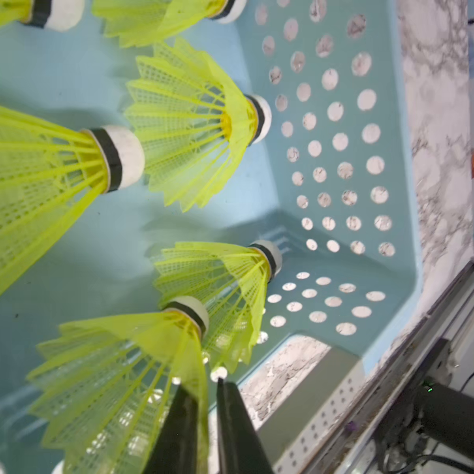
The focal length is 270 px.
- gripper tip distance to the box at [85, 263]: 7.9 centimetres
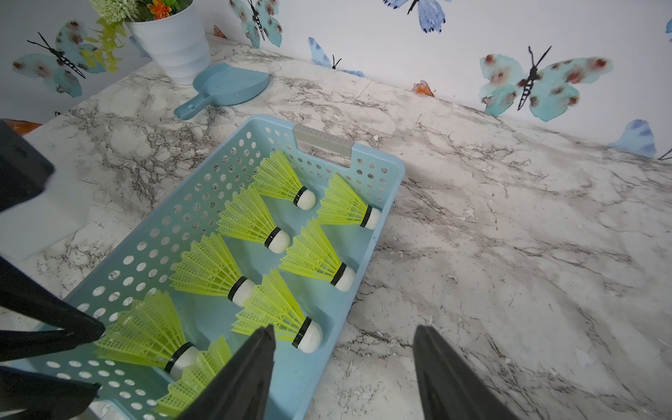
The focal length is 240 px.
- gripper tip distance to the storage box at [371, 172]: 20.3 centimetres
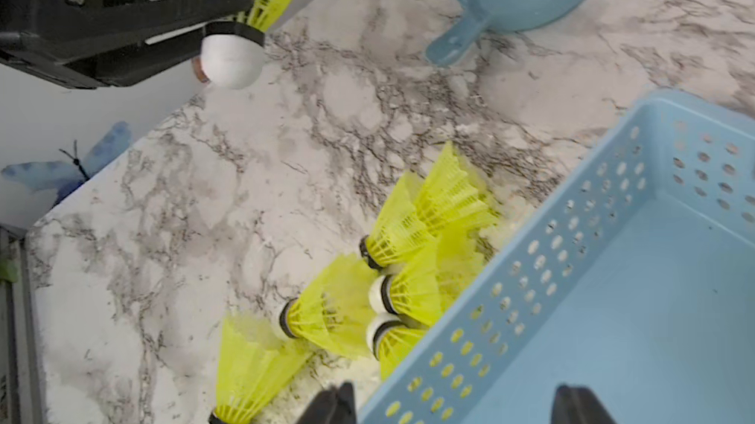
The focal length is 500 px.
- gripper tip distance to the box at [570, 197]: 20.2 centimetres
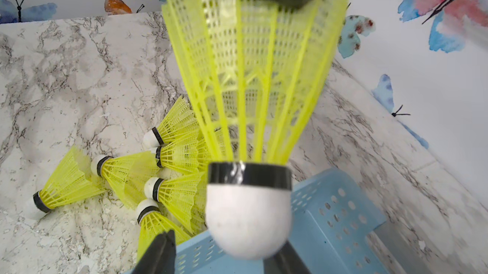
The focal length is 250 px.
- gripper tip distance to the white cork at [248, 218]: 3.9 centimetres
